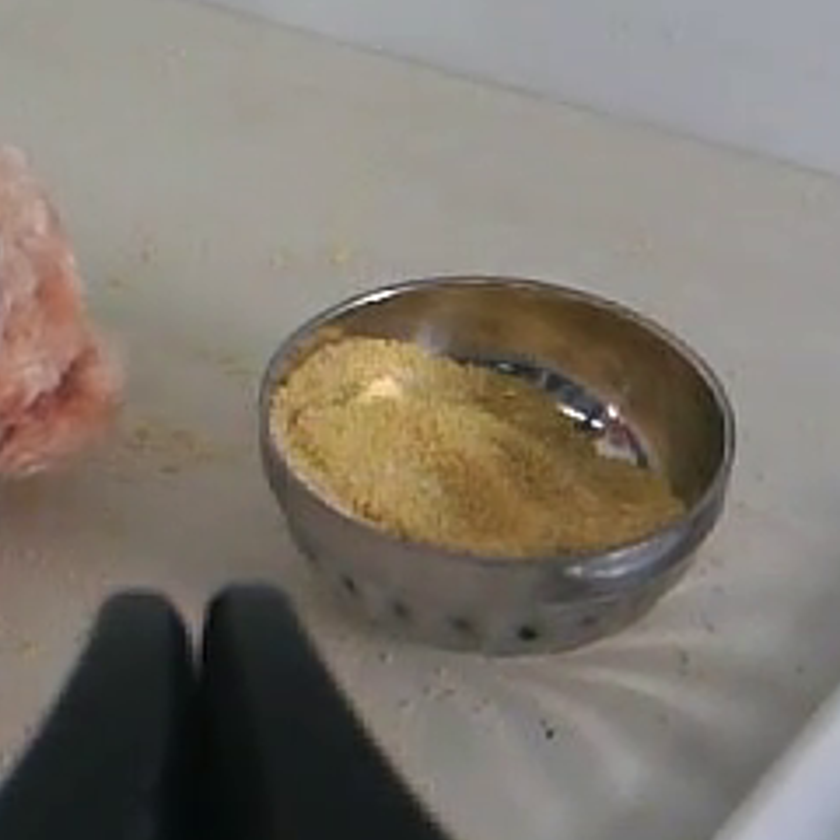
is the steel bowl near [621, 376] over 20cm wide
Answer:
no
